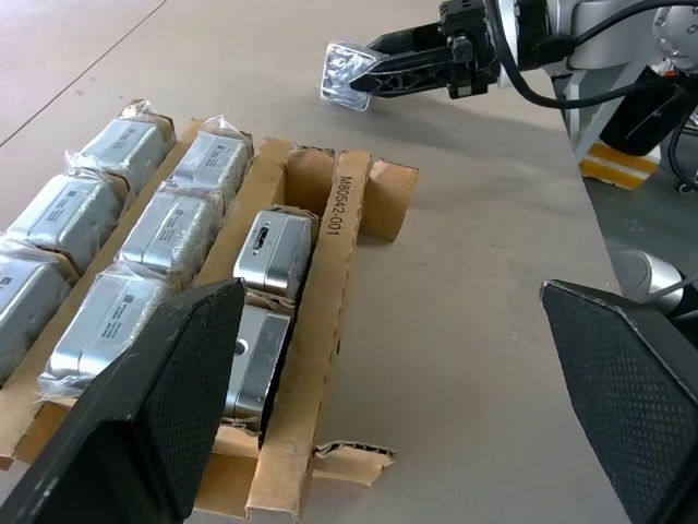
Depth of point <585, 231> from the viewer? No need to be exact.
=> About 11 inches.
What's the camera's distance to point <216, 395>? No need to be exact.
=> About 3 inches.
Find the depth of point <449, 346>. No need to be exact.
=> About 8 inches.
